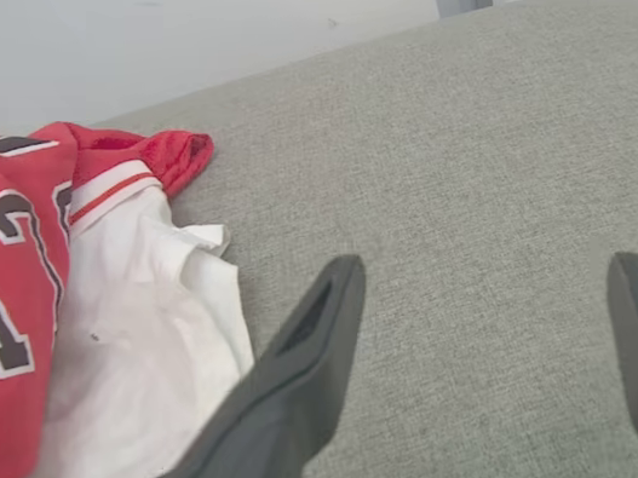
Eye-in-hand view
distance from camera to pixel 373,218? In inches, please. around 10.8 inches
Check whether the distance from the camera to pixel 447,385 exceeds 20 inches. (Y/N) N
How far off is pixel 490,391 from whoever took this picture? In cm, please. around 20.2 centimeters
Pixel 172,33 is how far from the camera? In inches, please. around 22.4 inches
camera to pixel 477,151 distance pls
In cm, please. around 28.7 centimeters
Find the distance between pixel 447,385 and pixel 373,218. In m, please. around 0.090 meters
